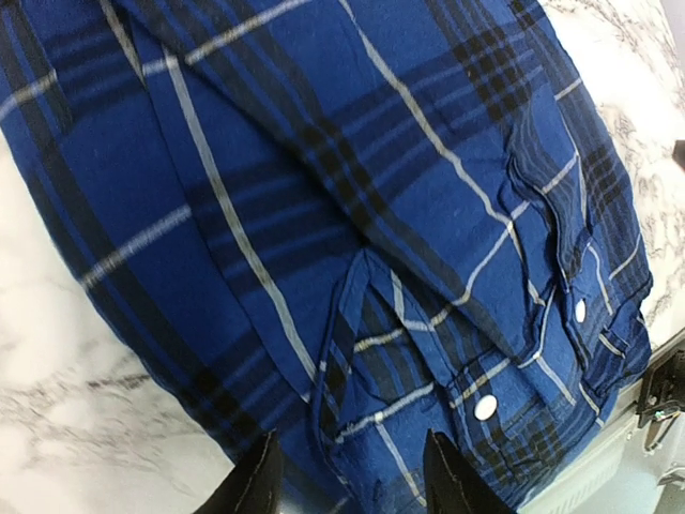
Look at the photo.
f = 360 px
**How much more forward travel do the fingers need to be level with the plaid cloth near (346,214)?**
0.049 meters

**Robot self-check: advance 0.03 meters in gripper direction; still short of the white button near (486,407)? Answer yes or no.**
Yes

**Left/right offset of the white button near (486,407) with respect to the end effector?**
0.062 meters to the right

**Is the closest approach of the TCP's axis to the plaid cloth near (346,214) within 0.03 meters? Answer yes or no.**
No

